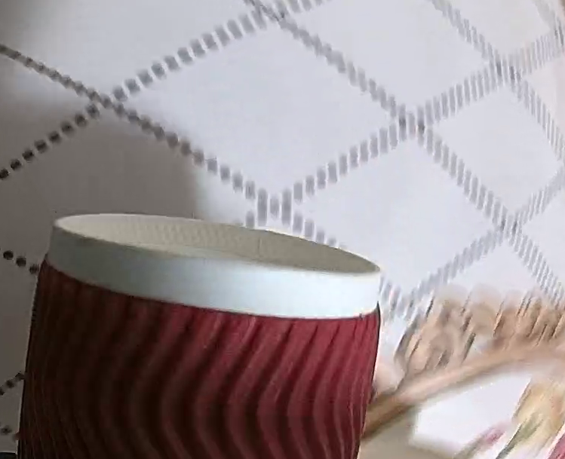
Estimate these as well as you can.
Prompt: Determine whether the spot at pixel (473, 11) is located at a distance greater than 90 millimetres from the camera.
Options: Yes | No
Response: Yes

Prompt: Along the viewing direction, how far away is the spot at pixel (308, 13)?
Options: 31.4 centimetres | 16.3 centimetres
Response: 16.3 centimetres

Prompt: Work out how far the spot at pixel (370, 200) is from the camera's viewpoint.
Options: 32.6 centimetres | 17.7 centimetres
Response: 17.7 centimetres

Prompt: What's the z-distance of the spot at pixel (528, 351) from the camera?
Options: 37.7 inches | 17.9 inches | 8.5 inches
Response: 8.5 inches

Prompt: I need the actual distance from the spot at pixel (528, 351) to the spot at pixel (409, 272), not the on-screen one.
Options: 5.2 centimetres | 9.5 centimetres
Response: 9.5 centimetres

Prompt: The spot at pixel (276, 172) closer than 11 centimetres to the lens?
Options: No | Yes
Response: No

